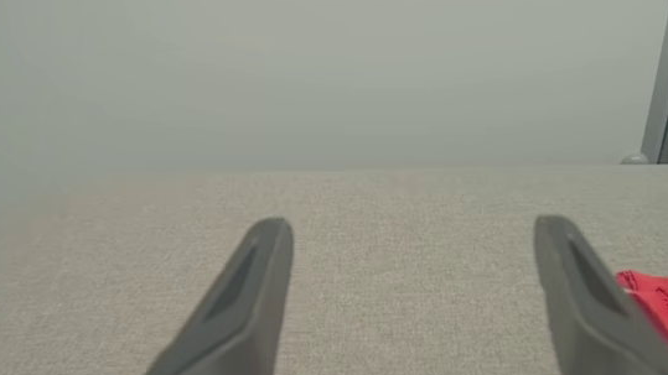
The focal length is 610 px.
### I want to know how far the spot at pixel 558,98 is from the camera. Answer in mm. No need to be exact. Return JSON.
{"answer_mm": 742}

### How far away does the spot at pixel 448,230 sit from the point where this was shot (mm)? No need to be exact. Return JSON.
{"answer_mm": 396}

### Need the farther of the spot at pixel 10,301 and the spot at pixel 270,262 from the camera. Return JSON.
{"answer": "spot at pixel 10,301"}

### Depth reading at the spot at pixel 47,276 (mm)? No need to be exact. Return JSON.
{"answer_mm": 399}

### Could you work out the distance between the spot at pixel 10,301 and the spot at pixel 448,230 (mm)? No need to be exact. Return JSON.
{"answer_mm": 266}

### Depth to the spot at pixel 624,149, please. Answer in mm. No need to be exact. Return JSON.
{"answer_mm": 770}

### Please estimate how far the spot at pixel 270,262 lies from the spot at pixel 47,276. Answer in mm. No need to be exact. Return JSON.
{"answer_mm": 352}

### What depth does the camera see the spot at pixel 476,172 at (mm)? No need to be exact. Return JSON.
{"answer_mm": 478}

